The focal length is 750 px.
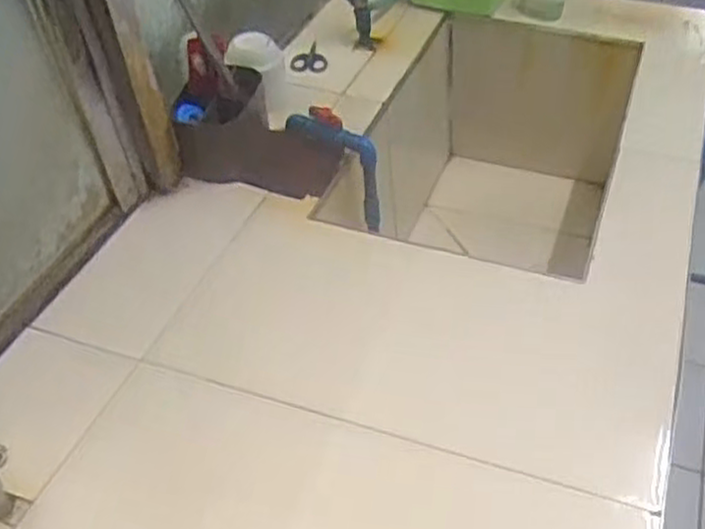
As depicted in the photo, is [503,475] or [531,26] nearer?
[503,475]

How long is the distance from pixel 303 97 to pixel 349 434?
0.721 metres

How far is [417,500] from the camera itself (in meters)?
0.794

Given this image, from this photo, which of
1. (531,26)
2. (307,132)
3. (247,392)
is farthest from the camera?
(531,26)

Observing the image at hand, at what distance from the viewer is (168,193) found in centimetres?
116.3

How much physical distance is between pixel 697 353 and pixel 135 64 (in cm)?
149.1

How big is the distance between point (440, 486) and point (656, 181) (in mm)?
671

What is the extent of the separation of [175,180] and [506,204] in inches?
32.23

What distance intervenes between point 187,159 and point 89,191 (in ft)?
0.500

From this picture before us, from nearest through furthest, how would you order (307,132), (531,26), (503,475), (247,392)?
(503,475)
(247,392)
(307,132)
(531,26)

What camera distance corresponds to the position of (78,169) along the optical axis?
1035 millimetres

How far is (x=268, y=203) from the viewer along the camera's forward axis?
117.3 centimetres

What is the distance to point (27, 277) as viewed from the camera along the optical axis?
0.991m

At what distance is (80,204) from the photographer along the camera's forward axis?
1061mm

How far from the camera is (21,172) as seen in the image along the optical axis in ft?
3.144

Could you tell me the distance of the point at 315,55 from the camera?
4.666 feet

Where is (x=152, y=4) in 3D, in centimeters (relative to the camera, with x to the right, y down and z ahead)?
(-28.0, -36.8, 108.5)

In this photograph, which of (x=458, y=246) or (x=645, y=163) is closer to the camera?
(x=645, y=163)

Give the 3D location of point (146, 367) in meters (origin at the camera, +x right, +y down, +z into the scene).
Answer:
(-0.237, 0.118, 0.908)

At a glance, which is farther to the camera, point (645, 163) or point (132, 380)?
point (645, 163)

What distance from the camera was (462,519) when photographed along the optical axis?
78.8cm

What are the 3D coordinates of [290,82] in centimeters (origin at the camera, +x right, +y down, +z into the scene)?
(-11.0, -32.9, 136.3)

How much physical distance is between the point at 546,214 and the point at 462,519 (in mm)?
989
